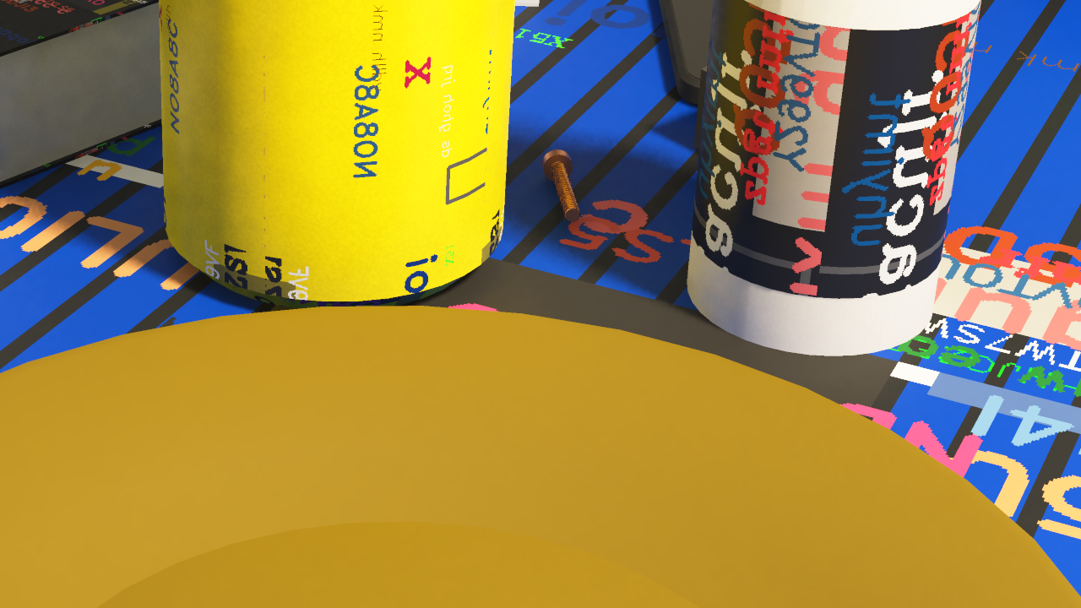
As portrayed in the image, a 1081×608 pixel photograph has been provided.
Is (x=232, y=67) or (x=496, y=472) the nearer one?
(x=496, y=472)

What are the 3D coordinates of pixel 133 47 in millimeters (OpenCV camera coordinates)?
(-105, -66, 610)

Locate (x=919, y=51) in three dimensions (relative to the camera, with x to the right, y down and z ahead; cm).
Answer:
(8.1, -5.4, 50.5)

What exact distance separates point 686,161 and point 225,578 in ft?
0.729

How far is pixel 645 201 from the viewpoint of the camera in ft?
1.976

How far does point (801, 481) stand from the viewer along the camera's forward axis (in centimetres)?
46.2

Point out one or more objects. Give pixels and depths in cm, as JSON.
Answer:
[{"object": "bolt", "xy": [560, 175], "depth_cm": 60.0}]

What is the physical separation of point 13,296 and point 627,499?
0.531ft

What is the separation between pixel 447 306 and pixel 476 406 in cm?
6.9

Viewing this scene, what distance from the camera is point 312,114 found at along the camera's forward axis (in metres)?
0.514

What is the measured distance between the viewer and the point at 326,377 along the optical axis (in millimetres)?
486

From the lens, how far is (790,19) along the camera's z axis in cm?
50.3

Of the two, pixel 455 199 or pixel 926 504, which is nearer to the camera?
pixel 926 504

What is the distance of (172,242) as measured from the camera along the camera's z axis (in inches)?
21.85

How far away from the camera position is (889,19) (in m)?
0.499

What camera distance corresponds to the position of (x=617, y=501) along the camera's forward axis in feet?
1.534

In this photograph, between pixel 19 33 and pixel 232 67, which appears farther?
pixel 19 33

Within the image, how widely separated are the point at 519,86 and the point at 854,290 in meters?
0.161
